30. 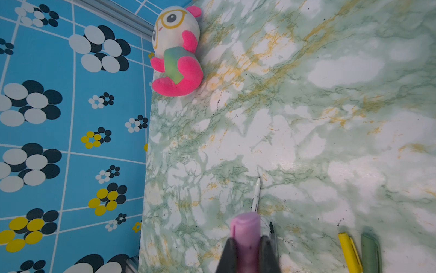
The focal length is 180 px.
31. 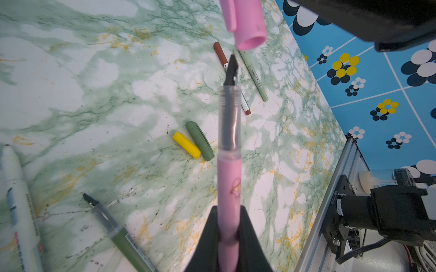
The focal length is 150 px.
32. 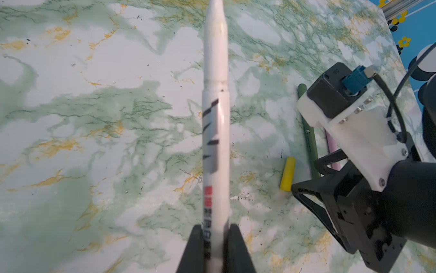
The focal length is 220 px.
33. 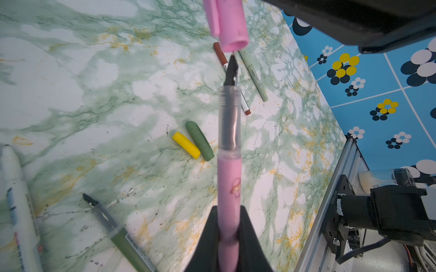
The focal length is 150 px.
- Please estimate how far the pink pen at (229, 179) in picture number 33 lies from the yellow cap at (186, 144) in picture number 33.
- Approx. 13.8 cm.
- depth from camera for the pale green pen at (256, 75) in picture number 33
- Approx. 32.8 cm.
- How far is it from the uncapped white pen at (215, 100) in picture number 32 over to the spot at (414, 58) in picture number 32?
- Approx. 84.3 cm.
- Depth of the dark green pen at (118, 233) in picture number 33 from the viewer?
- Approx. 13.8 cm.
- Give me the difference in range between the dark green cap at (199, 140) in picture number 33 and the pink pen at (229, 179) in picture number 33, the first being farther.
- Approx. 13.9 cm.
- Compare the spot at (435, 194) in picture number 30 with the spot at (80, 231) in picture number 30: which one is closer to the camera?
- The spot at (435, 194) in picture number 30.
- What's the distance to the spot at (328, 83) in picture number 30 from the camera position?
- Approx. 22.4 cm.
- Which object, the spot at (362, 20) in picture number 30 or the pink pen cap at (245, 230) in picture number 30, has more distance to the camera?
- The spot at (362, 20) in picture number 30.
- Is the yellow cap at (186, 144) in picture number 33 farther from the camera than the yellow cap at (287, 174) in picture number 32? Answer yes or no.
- No.
